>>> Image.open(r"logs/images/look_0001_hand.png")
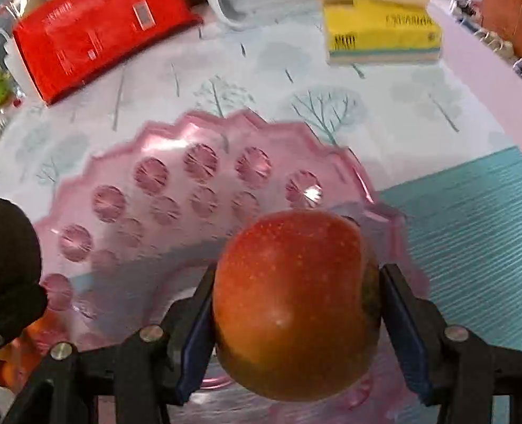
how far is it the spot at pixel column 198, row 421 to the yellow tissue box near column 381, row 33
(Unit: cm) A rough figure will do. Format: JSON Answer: {"result_cm": 39}
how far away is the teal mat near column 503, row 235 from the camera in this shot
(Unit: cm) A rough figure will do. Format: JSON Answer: {"result_cm": 20}
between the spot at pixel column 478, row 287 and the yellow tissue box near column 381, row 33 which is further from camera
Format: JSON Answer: {"result": "yellow tissue box near column 381, row 33"}
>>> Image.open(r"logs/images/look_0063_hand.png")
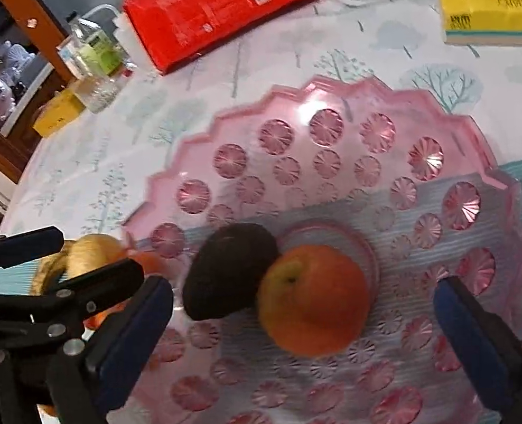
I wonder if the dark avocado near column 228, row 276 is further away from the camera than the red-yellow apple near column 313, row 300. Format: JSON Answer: {"result": true}
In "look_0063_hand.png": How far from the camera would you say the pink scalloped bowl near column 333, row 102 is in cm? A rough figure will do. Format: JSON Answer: {"result_cm": 24}
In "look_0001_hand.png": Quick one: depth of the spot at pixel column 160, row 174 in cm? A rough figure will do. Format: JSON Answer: {"result_cm": 25}
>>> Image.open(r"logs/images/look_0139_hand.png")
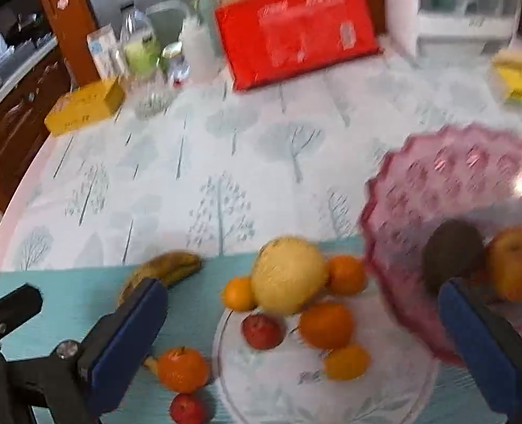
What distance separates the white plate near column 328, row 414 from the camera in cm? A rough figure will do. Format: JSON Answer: {"result_cm": 23}
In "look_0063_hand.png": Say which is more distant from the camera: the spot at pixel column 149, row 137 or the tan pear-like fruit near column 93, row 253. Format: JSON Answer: {"result": "spot at pixel column 149, row 137"}
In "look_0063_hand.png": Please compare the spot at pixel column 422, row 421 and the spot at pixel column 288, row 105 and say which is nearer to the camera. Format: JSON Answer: {"result": "spot at pixel column 422, row 421"}
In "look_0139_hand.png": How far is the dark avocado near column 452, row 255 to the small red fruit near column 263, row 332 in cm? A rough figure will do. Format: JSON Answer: {"result_cm": 17}
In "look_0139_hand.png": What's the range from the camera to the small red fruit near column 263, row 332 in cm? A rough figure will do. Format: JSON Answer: {"result_cm": 27}
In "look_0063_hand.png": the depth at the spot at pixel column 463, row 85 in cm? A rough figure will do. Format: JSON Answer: {"result_cm": 26}
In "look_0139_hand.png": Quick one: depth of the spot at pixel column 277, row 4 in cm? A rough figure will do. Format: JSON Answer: {"result_cm": 46}
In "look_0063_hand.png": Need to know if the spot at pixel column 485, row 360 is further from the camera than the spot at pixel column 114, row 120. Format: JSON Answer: {"result": false}
